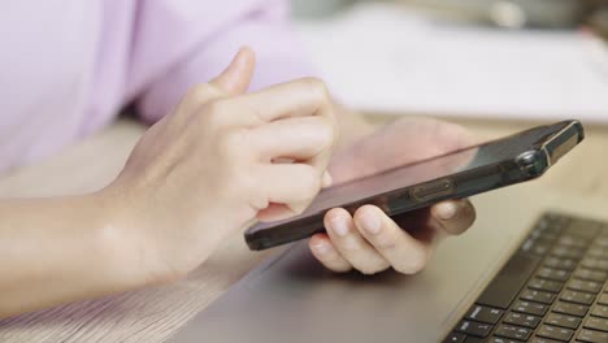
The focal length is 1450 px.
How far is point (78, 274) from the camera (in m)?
0.634
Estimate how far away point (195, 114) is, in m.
0.632
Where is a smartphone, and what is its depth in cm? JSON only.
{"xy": [431, 181], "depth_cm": 62.7}
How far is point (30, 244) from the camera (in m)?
0.631
